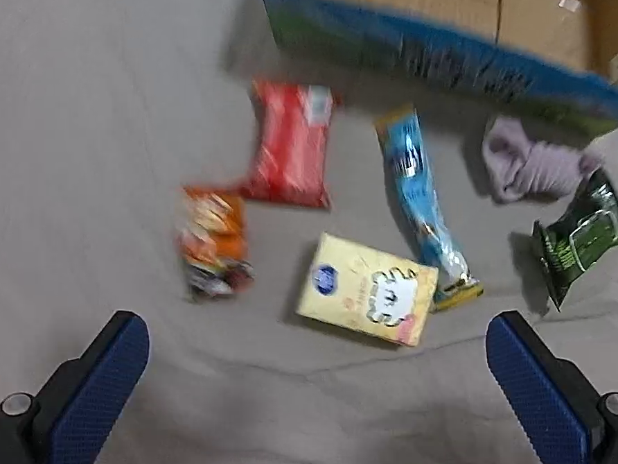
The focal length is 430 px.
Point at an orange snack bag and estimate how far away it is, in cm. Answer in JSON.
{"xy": [212, 240], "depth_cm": 29.3}
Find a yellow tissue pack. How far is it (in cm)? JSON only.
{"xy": [368, 292], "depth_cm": 27.9}
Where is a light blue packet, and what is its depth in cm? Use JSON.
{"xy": [423, 197], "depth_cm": 29.5}
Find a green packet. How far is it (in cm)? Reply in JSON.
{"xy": [583, 236], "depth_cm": 27.4}
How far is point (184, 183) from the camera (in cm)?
30.6
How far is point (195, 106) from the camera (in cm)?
31.8
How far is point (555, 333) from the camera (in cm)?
27.8
